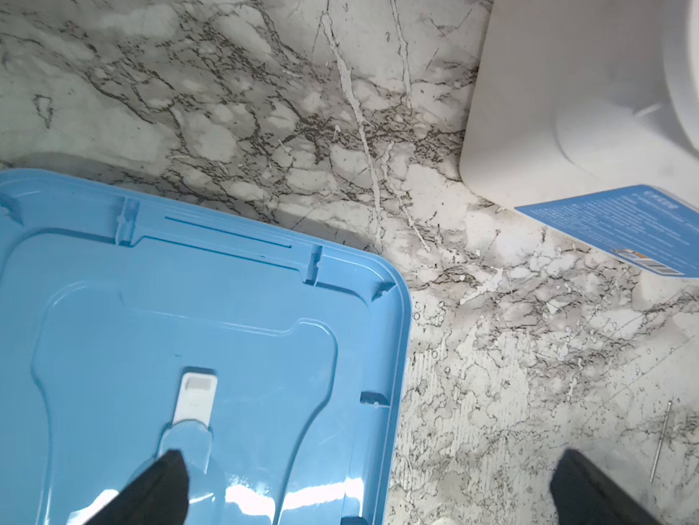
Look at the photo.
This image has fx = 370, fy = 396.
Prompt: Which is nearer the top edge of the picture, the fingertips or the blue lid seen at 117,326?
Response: The blue lid seen at 117,326 is closer to the top edge than the fingertips.

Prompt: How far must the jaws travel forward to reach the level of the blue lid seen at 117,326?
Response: In the gripper's forward direction, the gap from the tips to the blue lid seen at 117,326 measures 4.1 in.

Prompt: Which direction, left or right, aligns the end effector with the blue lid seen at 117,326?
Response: From the hand's current position, the blue lid seen at 117,326 is to the left.

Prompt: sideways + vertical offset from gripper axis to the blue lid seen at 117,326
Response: To center the blue lid seen at 117,326 on the tool axis, the gripper moves 5.2 in to the left and 1.2 in down.

